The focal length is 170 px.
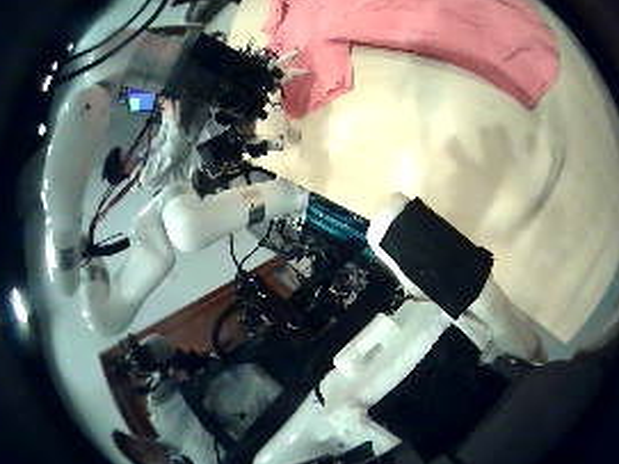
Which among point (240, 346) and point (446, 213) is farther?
point (240, 346)

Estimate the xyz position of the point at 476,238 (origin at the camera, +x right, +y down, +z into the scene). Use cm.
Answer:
(24.9, 1.3, 18.8)

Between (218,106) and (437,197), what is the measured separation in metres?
0.34

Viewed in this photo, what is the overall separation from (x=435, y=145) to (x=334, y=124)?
177 mm

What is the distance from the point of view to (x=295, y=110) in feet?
1.02

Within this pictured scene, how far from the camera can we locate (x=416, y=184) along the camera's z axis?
0.23 m

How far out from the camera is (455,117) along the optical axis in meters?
0.15

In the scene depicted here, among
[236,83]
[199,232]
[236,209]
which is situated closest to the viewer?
[236,83]

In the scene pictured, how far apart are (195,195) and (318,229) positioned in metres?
0.31

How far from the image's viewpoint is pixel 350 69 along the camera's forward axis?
21.0cm

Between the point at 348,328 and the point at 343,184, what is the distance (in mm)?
360

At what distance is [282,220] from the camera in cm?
52.6

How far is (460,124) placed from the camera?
15.2 cm

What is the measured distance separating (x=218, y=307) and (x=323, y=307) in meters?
1.21

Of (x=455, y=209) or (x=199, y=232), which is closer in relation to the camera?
(x=455, y=209)

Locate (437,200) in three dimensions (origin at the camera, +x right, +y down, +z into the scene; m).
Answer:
(0.191, -0.047, 0.215)

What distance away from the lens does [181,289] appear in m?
1.34

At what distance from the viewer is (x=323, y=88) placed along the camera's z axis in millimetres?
258

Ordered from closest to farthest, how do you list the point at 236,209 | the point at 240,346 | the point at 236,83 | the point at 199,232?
the point at 236,83
the point at 199,232
the point at 236,209
the point at 240,346

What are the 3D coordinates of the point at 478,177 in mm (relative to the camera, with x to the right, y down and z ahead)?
(229, -74, 161)

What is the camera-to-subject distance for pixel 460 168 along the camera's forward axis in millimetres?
176

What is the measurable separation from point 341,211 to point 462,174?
26.5cm

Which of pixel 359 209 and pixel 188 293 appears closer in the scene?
pixel 359 209
